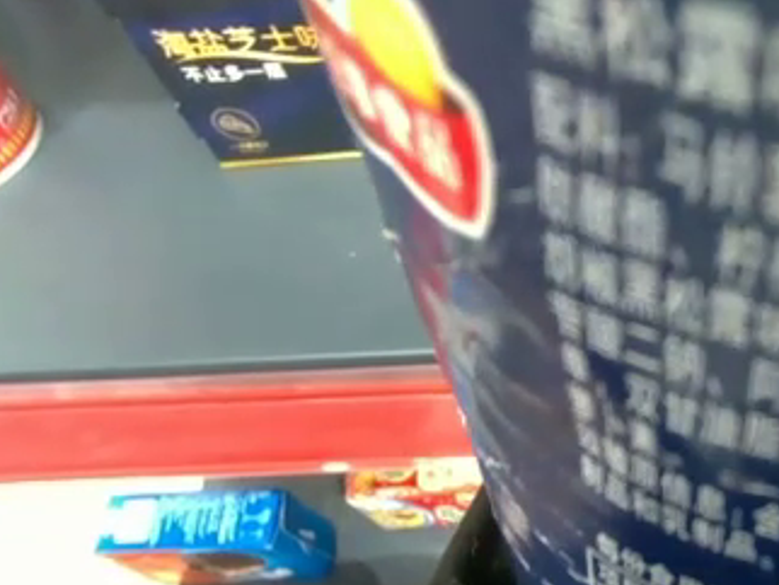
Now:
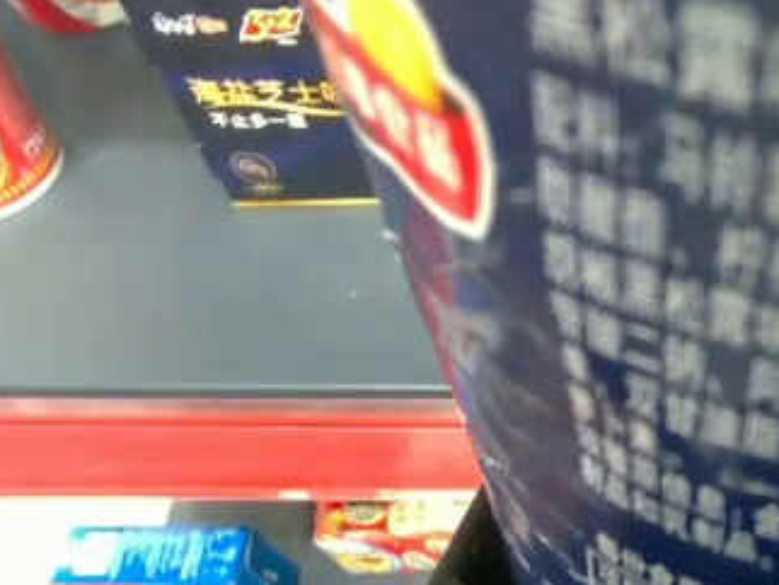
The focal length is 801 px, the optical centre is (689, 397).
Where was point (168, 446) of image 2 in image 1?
[173, 424]
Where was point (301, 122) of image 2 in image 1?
[279, 71]
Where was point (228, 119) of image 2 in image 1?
[202, 73]
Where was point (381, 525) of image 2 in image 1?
[411, 482]
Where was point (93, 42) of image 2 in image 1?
out of view
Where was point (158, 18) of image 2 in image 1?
out of view
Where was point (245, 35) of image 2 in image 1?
out of view
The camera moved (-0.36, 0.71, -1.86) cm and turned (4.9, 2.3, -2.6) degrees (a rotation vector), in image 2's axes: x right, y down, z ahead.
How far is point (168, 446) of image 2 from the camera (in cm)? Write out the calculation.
Same point in image 1: (173, 424)
Lens distortion: too large to triangulate
Estimated depth ≈ 29.2 cm
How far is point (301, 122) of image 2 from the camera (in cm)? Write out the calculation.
Same point in image 1: (279, 71)
Lens distortion: small
Corrected for the turn = (279, 71) rotated by (-4.9, -2.3, 2.6) degrees = (265, 124)
Disparity in x = 265 - 301 = -36 px
Pixels from centre = 265 - 689 = -424 px
Depth = (focal length × move right - pixels from centre × move ahead) / disparity = (801 × (-0.36) - (-424) × (-1.86)) / (-36) = (-288.36 - 788.64) / (-36) = -1077 / (-36) = 29.9 cm
